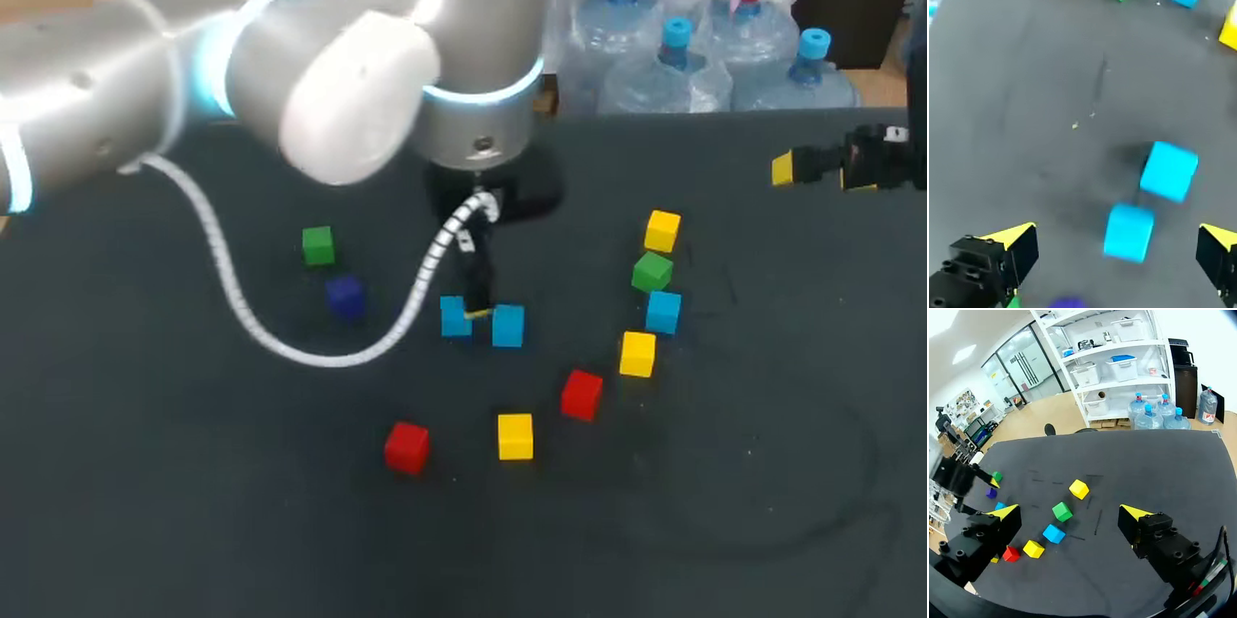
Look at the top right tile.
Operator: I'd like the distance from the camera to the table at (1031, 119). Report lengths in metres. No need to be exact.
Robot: ~0.19 m
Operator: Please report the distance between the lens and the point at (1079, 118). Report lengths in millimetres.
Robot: ~177 mm
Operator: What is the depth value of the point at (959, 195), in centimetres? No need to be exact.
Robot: ~22 cm
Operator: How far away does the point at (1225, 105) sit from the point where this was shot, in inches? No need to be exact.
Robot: ~6 in
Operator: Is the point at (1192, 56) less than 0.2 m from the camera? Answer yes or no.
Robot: yes
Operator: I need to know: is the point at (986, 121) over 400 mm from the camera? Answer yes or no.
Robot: no
